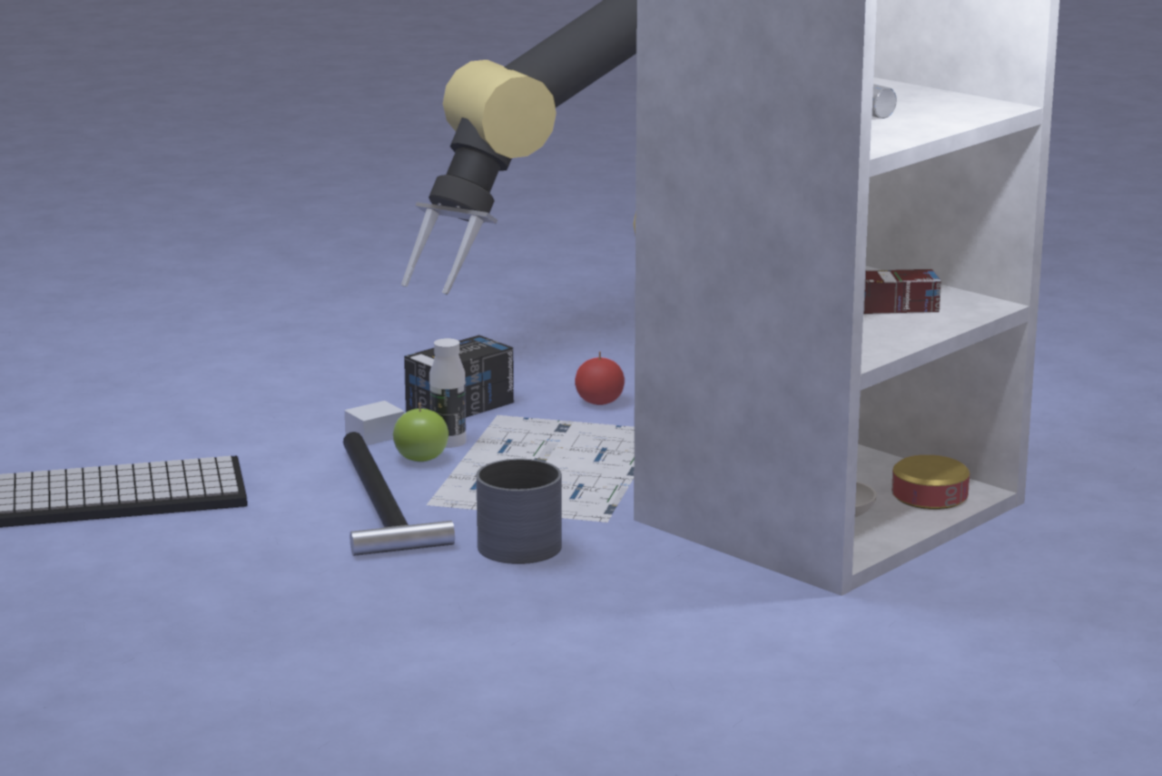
Prompt: Give me the width of the can, please.
Response: About 0.08 meters

Prompt: How wide is the mug where the fingers would close on it?
Response: About 0.09 meters

